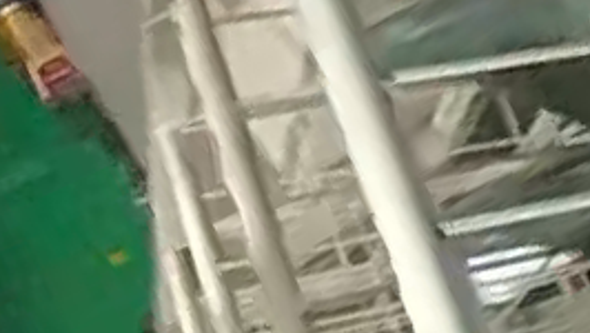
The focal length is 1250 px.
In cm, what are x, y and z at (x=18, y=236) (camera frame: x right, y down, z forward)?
(-35.5, 9.0, 158.7)

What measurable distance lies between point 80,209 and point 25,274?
0.354 feet

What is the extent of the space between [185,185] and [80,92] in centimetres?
75.7

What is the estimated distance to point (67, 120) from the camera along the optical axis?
5.229 ft

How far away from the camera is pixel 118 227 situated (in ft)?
5.195

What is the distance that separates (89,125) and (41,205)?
12.1 centimetres

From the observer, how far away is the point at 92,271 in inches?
62.05

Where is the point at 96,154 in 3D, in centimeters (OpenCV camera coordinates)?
(-25.7, -1.6, 160.1)

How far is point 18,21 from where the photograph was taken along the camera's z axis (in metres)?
1.583

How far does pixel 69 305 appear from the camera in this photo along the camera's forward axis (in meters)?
1.561

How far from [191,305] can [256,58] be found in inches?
10.02

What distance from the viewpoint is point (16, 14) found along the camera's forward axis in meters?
1.578

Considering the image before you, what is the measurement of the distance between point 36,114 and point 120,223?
0.177m

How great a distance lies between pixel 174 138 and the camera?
33.72 inches

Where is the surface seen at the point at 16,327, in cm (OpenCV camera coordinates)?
(-35.0, 20.3, 155.5)

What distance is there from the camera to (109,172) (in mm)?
1597

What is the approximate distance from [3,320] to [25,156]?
0.693 feet

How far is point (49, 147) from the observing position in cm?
159.3
